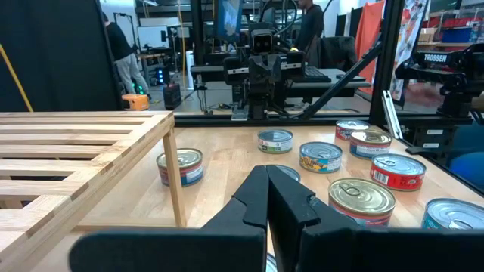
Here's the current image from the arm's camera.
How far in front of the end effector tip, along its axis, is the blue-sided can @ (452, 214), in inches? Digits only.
6.4
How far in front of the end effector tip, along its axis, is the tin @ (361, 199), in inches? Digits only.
7.2
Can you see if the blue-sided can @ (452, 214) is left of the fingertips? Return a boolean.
false
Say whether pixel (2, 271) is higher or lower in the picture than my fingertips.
lower
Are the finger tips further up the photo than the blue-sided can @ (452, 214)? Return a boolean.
true
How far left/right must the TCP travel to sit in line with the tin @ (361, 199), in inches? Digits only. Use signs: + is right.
5.8
